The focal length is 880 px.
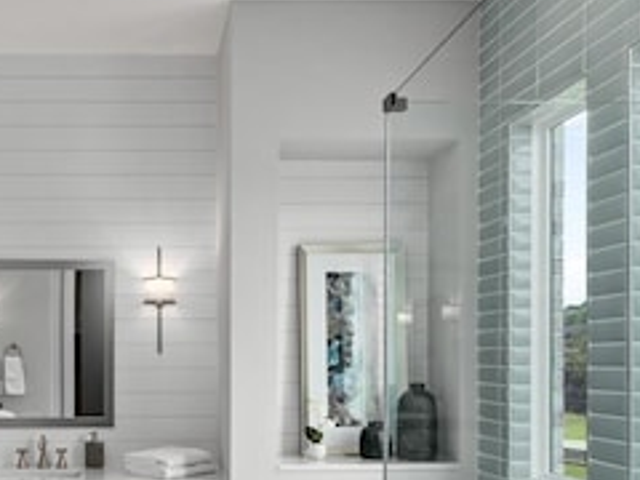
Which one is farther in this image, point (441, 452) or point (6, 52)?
point (6, 52)

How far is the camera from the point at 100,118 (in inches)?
176

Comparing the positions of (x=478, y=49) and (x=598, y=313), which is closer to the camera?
(x=598, y=313)

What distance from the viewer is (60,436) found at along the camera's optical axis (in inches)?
168

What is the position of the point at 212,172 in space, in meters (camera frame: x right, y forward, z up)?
(-0.56, 4.55, 0.34)

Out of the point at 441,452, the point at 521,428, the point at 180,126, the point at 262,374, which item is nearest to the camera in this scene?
the point at 521,428

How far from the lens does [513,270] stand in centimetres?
135

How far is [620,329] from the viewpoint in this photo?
108 cm

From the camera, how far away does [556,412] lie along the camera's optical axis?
1.21 meters

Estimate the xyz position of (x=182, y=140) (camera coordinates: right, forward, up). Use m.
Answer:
(-0.71, 4.54, 0.50)

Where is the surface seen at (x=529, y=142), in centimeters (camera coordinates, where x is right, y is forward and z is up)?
(28, 133, 13)

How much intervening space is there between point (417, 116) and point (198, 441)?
117 inches

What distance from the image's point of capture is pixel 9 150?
4.36 metres

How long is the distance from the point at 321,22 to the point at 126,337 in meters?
1.75

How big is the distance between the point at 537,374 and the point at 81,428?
3465 millimetres

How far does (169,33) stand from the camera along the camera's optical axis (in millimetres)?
4285

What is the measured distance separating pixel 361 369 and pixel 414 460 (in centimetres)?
256

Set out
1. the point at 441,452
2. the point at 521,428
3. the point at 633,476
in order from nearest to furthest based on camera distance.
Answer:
the point at 633,476
the point at 521,428
the point at 441,452

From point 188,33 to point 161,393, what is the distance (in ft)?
5.79

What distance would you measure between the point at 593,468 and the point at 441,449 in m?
0.49

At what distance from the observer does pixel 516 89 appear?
1.41m

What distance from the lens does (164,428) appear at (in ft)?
14.3

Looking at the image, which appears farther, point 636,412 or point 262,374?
point 262,374
